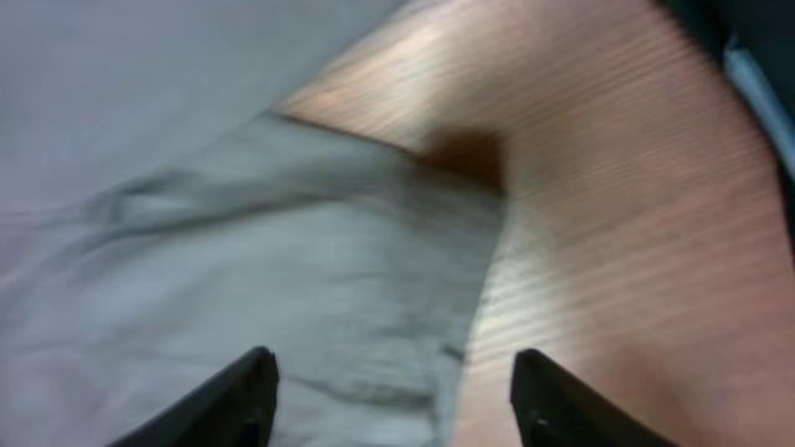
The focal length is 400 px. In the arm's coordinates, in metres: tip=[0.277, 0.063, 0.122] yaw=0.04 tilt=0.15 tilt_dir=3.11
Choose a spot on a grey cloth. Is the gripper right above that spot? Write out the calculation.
Grey cloth: at (277, 240)
Going straight down, the gripper lands at: (432, 189)
Gap right in the image ≈ -0.091 m
Gap up in the image ≈ -0.038 m
Image right, in the arm's axes = (cos(yaw), sin(yaw)) = (cos(0.04), sin(0.04)) = (0.999, 0.040)
Image up, in the arm's axes = (-sin(yaw), cos(yaw)) = (-0.040, 0.999)
Move = gap right · image right + gap up · image up = -0.091 · (0.999, 0.040) + (-0.038) · (-0.040, 0.999) = (-0.089, -0.042) m
Goal = tip + move = (0.277, 0.063) + (-0.089, -0.042) = (0.188, 0.021) m
Distance to move = √((-0.089)² + (-0.042)²) = 0.098 m
Lined up (within 0.02 m)? 0.098 ≥ 0.02, so no
